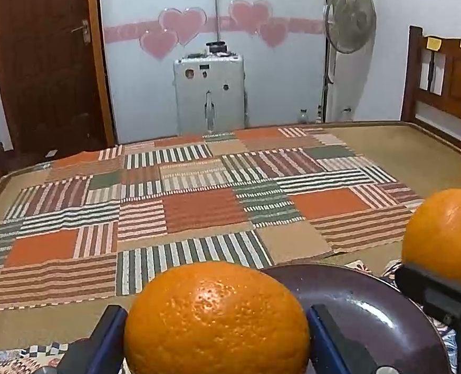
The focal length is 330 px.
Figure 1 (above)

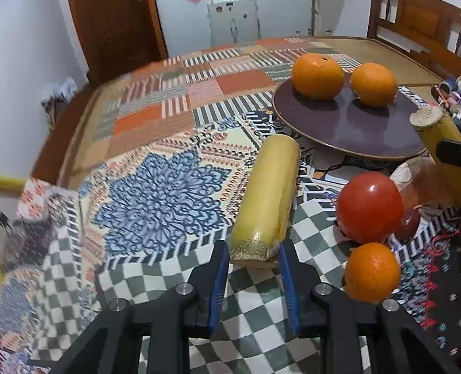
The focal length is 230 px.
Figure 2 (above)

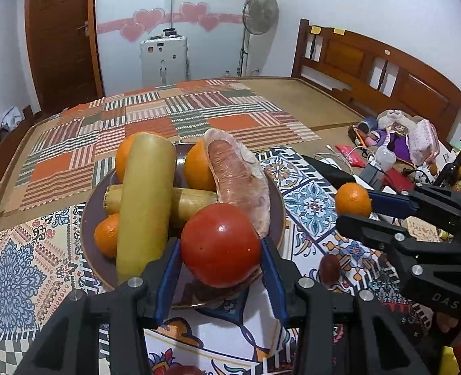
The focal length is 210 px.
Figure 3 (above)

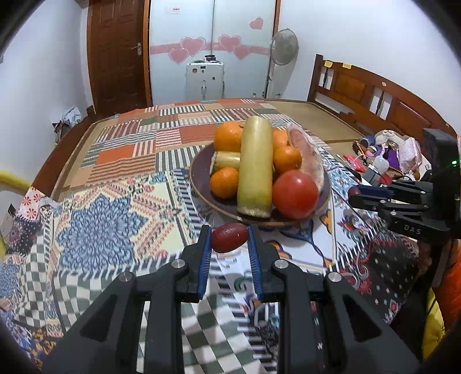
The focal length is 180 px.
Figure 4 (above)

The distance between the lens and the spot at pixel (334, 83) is 3.8 ft.
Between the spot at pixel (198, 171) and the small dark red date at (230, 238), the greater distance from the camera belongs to the spot at pixel (198, 171).
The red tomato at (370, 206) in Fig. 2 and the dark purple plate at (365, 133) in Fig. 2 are 0.4 ft apart.
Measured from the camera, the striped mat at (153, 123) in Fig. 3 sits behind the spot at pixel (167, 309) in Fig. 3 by 2.1 ft.
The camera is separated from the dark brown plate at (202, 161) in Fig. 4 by 0.8 ft.
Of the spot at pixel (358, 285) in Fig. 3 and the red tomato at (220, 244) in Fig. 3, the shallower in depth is the red tomato at (220, 244) in Fig. 3.
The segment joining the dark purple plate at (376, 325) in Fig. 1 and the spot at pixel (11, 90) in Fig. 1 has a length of 9.1 ft.
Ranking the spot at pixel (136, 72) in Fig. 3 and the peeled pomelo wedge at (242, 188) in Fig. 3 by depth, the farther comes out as the spot at pixel (136, 72) in Fig. 3.
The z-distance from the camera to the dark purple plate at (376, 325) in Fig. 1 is 0.7 ft.
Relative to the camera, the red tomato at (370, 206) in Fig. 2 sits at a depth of 0.4 ft.
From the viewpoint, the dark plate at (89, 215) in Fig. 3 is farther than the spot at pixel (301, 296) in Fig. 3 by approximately 0.3 ft.
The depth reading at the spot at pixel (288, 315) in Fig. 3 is 0.2 ft.
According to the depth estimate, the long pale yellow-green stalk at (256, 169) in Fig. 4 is 0.6 ft from the camera.
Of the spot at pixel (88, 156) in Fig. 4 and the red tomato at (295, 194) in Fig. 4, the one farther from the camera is the spot at pixel (88, 156) in Fig. 4.
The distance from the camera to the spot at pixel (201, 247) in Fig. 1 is 2.1 ft.
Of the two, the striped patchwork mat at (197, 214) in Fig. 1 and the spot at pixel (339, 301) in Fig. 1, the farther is the striped patchwork mat at (197, 214) in Fig. 1.
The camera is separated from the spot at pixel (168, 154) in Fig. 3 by 0.5 ft.
